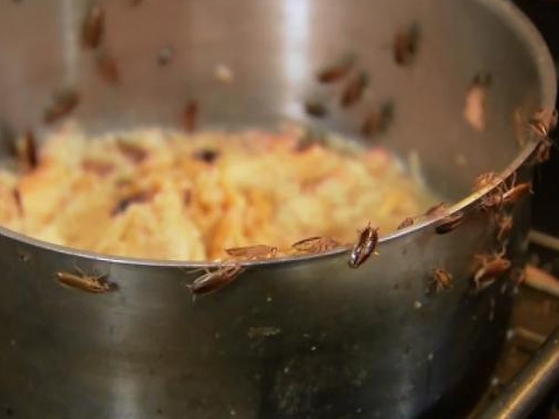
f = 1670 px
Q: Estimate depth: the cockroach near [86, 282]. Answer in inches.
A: Roughly 15.7 inches
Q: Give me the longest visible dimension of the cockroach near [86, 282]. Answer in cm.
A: Roughly 1.5 centimetres
